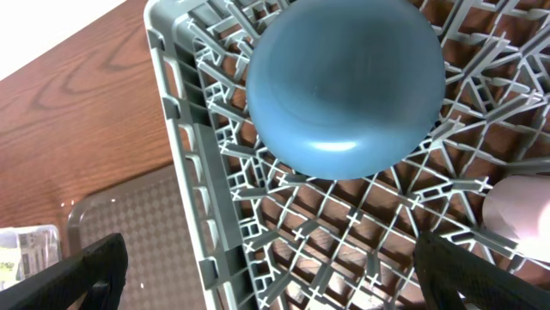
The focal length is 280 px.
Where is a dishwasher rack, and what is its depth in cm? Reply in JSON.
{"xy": [235, 180], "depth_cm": 37.5}
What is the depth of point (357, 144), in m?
0.240
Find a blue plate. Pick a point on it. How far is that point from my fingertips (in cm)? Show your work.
Where the fingertips would meet: pixel (271, 256), depth ≈ 9.5 cm
Blue plate: pixel (346, 76), depth ≈ 24.1 cm
Forward = object depth - fingertip depth = 24.1 - 9.5 = 14.6 cm
Right of the fingertips ≈ 6.5 cm
Down from the fingertips ≈ -10.2 cm
Total distance = √(forward² + right² + down²) = √(14.6² + 6.5² + (-10.2)²) = 19.0 cm
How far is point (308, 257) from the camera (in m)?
0.328
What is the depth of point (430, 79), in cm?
23.2
